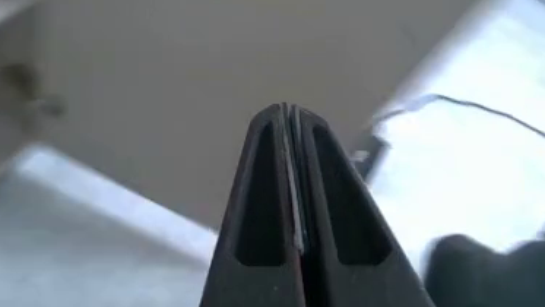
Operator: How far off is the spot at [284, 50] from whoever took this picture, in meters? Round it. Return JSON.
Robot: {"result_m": 0.49}
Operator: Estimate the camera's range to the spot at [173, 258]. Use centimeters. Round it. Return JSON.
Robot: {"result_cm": 87}
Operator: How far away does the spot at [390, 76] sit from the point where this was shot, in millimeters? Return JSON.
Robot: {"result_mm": 469}
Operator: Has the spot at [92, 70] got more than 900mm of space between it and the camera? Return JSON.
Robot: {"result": false}
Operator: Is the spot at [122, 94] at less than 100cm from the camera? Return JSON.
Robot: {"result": true}
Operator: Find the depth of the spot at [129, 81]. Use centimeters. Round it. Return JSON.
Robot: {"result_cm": 60}
